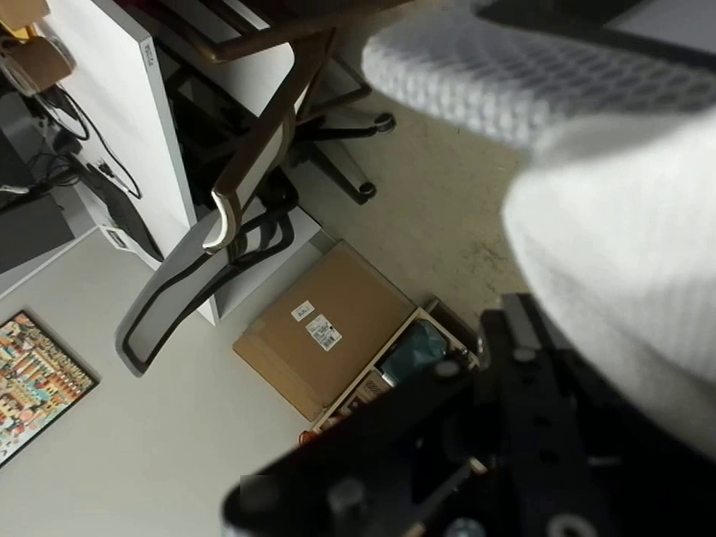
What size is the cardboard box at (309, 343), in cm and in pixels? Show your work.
True size: about 66.8 cm
Edge pixels: (271, 385), (377, 271)
Size in pixels = sqrt((377 - 271)^2 + (385 - 271)^2) = 156 px
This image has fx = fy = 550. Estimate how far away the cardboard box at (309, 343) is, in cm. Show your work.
Depth = focal length * true size / size in pixels = 550 * 66.8 / 156 = 235.5 cm
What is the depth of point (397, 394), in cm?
11.2
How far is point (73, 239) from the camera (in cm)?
202.6
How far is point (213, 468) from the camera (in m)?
2.096
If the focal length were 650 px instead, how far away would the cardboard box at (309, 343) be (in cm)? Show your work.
Depth = focal length * true size / size in pixels = 650 * 66.8 / 156 = 278.3 cm
